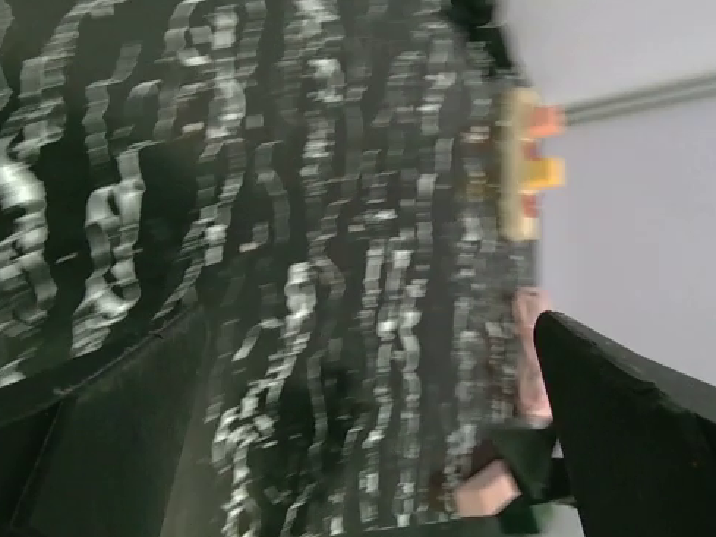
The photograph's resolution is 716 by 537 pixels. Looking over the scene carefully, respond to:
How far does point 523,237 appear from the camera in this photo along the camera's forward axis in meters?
0.836

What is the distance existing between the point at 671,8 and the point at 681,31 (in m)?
0.057

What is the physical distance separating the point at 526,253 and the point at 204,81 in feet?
2.132

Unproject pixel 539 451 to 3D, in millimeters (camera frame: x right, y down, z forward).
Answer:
(165, 166, 517)

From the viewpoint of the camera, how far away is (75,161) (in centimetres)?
31.1

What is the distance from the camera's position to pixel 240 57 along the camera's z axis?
0.418 metres

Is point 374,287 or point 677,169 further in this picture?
point 677,169

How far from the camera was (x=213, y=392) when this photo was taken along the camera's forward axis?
0.377 m

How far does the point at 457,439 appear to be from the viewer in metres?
0.656

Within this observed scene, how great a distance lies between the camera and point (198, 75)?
1.262ft

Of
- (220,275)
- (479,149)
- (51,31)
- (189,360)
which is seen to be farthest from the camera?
(479,149)

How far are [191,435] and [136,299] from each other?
92 mm

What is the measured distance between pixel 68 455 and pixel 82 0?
0.317 m

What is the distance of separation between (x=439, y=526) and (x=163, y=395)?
0.570m

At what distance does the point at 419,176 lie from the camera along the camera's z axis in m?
0.633

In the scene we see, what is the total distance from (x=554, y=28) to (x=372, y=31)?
16.63 inches

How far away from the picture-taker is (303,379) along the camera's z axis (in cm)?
45.1

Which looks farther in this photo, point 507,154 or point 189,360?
point 507,154

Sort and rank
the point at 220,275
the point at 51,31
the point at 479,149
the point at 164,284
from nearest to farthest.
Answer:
the point at 51,31
the point at 164,284
the point at 220,275
the point at 479,149

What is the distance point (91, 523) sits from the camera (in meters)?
0.092

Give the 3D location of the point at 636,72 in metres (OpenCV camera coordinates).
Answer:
(0.465, -0.328, 0.920)

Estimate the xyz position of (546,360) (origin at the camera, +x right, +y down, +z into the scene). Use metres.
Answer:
(0.047, 0.023, 0.141)

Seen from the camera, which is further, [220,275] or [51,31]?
[220,275]
